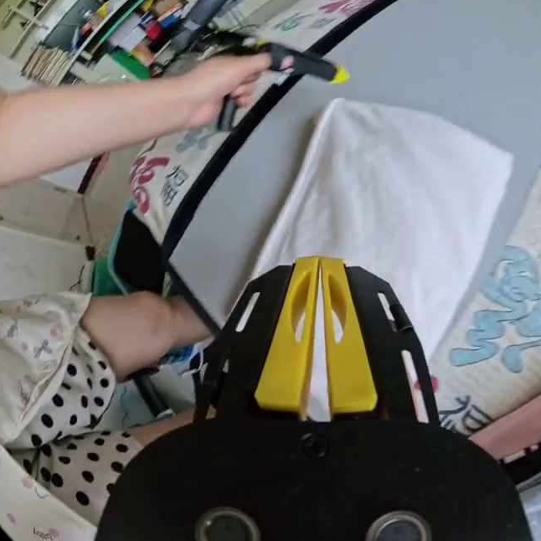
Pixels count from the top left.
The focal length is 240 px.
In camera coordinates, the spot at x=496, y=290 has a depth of 9.1 inches.
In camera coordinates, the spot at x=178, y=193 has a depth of 21.0 inches.
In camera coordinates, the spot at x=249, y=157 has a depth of 17.4 inches.
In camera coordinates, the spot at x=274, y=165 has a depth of 16.1 inches.
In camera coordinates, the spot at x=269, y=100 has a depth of 17.7 inches.
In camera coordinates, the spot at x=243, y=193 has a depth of 17.1 inches.
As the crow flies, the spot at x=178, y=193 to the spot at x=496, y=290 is 25.5 inches.
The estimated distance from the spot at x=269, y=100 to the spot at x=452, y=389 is 25.3 inches.
